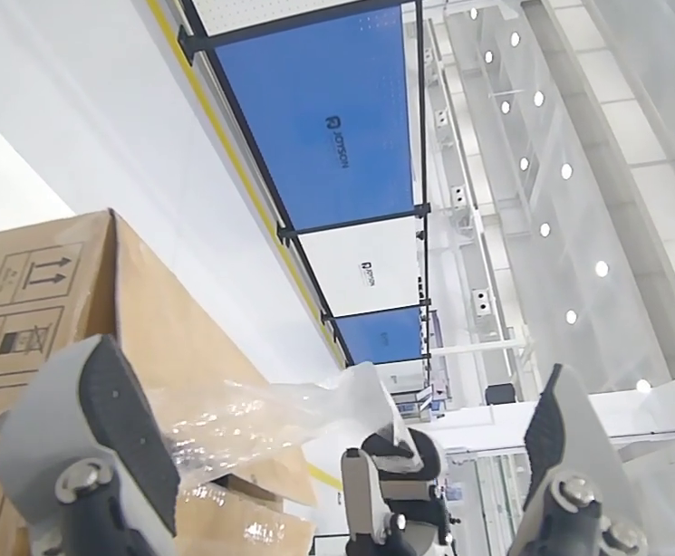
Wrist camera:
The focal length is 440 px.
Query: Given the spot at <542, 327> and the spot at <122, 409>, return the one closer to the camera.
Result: The spot at <122, 409>, by the look of it.
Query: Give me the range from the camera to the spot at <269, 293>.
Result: Approximately 293 centimeters.
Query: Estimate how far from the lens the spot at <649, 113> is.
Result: The spot at <649, 113> sits about 559 centimeters away.
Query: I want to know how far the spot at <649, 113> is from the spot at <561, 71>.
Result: Close to 142 centimeters.
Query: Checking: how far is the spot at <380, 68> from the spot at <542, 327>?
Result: My estimate is 536 centimeters.
